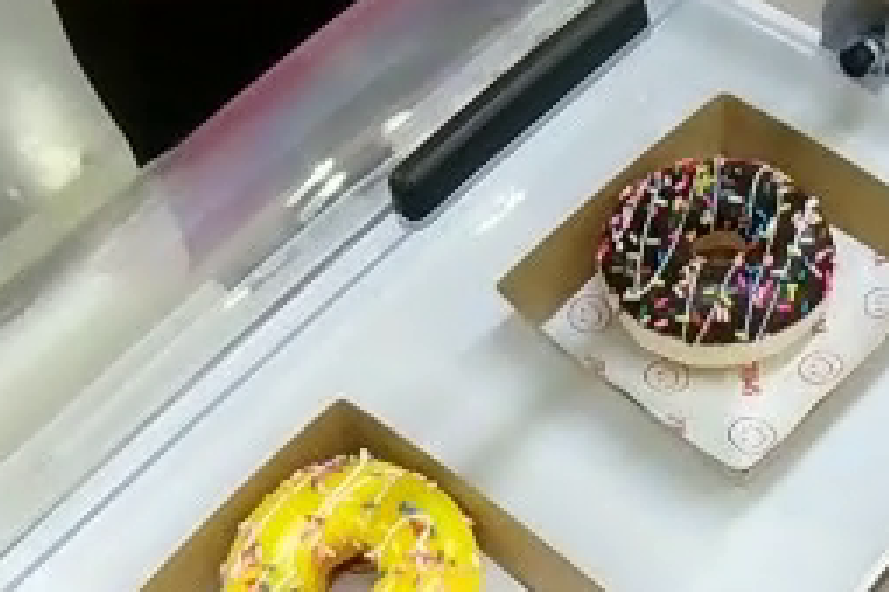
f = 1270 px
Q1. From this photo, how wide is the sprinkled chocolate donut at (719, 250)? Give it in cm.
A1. 9 cm

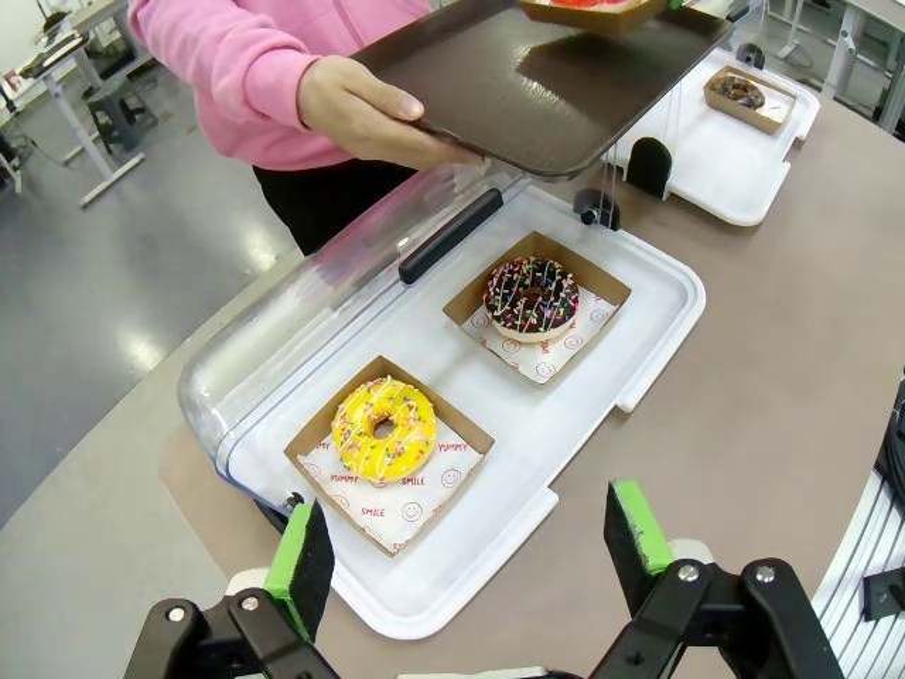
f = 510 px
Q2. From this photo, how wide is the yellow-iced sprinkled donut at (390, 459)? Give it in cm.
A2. 9 cm

